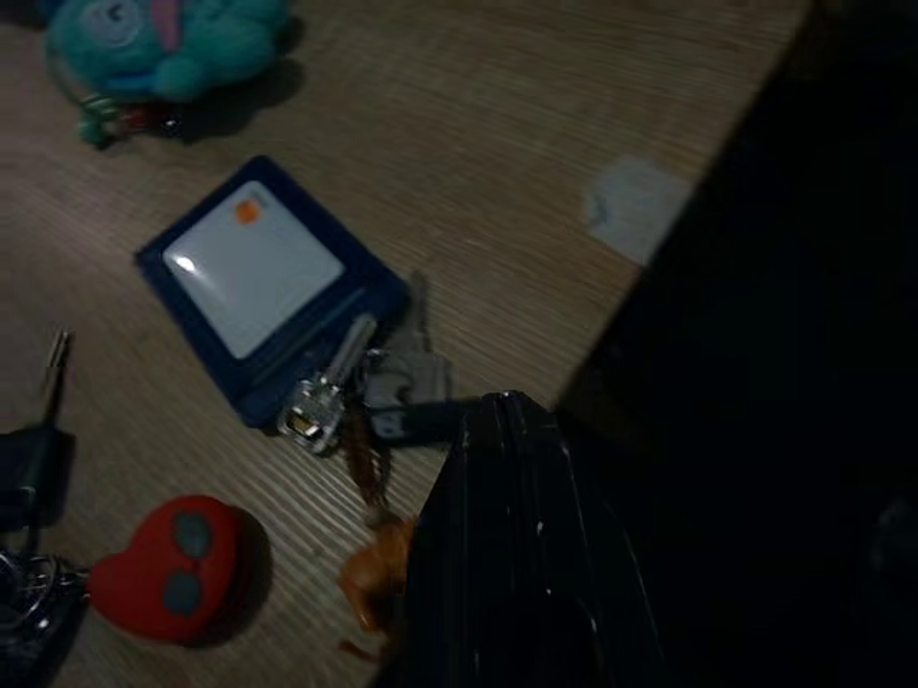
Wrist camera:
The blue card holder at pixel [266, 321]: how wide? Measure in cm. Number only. 6.7
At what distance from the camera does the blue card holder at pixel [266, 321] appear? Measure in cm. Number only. 20.0
